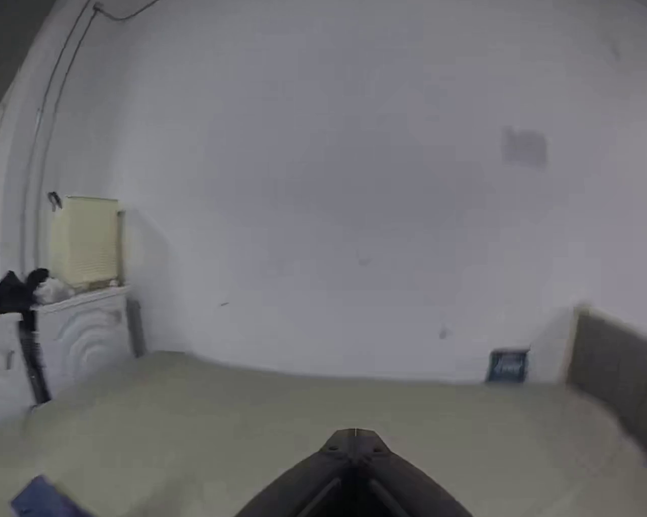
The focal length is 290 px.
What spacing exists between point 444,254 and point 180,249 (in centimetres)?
125.0

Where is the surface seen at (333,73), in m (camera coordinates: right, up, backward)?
(0.019, 0.857, -1.168)

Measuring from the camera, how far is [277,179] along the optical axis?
1237 millimetres

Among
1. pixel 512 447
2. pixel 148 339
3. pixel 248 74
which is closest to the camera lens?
pixel 512 447

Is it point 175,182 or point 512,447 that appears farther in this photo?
point 175,182

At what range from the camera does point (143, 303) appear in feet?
4.776

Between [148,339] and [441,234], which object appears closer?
[441,234]

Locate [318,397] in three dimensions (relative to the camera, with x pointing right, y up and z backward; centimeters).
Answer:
(-2.7, -49.8, -95.0)

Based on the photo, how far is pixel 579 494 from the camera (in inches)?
11.38

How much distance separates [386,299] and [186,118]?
1.413 metres

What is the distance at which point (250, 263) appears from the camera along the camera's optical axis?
1270mm

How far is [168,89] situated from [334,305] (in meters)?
1.630

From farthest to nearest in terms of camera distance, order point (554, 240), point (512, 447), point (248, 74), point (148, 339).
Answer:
point (148, 339) > point (248, 74) > point (554, 240) > point (512, 447)

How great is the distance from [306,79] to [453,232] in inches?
37.83

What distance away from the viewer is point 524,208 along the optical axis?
96.6cm

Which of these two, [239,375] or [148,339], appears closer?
[239,375]

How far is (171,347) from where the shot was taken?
4.589 feet

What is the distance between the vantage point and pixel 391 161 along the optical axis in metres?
1.108

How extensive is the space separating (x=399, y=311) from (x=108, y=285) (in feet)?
5.097

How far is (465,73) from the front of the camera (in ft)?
3.302

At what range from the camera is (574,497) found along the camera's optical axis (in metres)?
0.290

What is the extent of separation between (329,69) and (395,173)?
60.5 cm

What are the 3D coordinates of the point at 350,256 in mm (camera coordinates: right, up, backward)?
(107, 7, -1154)
